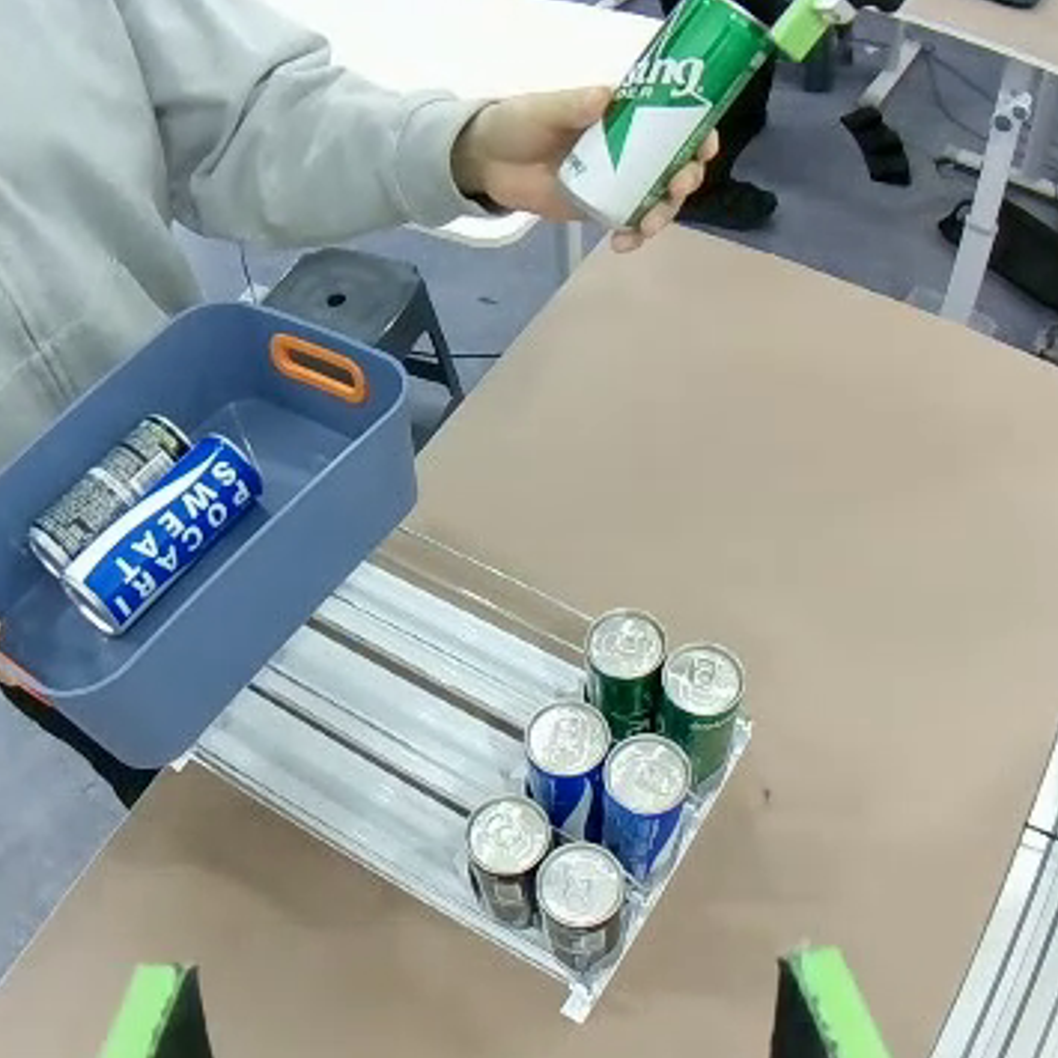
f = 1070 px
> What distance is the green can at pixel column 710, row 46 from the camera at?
45.5 centimetres
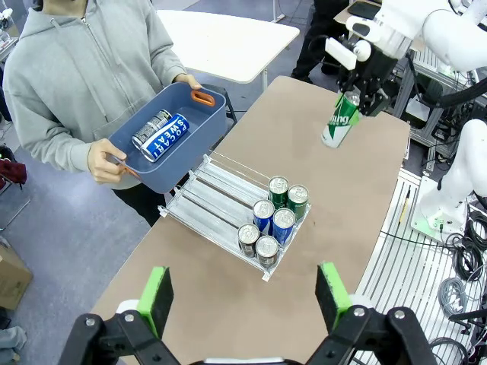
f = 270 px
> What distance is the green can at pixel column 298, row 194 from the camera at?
65.2 centimetres
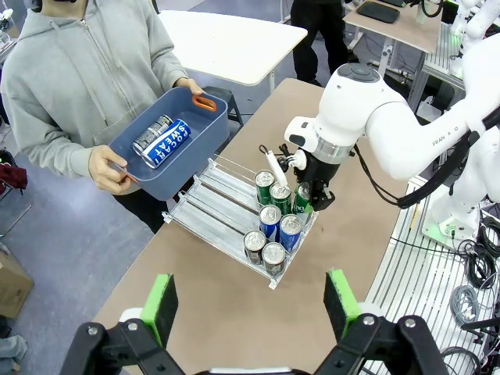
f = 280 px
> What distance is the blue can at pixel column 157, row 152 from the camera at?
64.4 centimetres
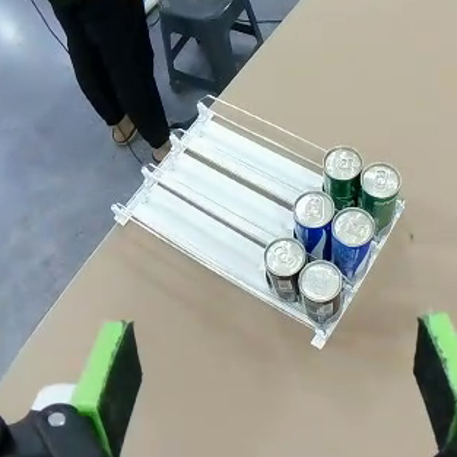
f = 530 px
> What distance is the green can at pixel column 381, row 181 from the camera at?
65.1 centimetres
